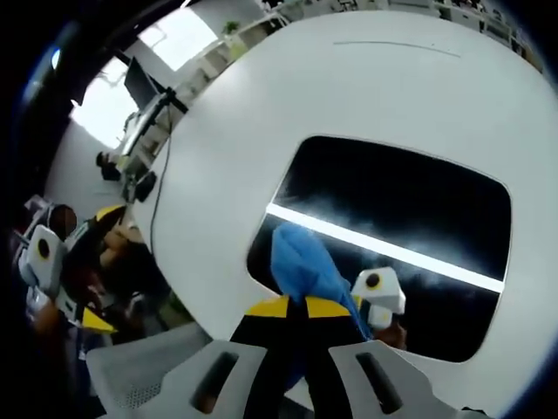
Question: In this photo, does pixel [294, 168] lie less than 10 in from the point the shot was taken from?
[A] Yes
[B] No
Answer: A

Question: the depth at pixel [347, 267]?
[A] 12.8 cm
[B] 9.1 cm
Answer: A

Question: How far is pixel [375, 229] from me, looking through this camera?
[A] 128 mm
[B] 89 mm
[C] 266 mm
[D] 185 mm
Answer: A

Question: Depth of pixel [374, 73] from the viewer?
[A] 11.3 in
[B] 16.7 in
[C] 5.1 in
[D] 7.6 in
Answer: D

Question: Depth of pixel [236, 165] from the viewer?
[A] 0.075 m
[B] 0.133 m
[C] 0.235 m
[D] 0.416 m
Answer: C

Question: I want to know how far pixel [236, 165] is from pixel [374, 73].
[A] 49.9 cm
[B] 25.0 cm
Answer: B

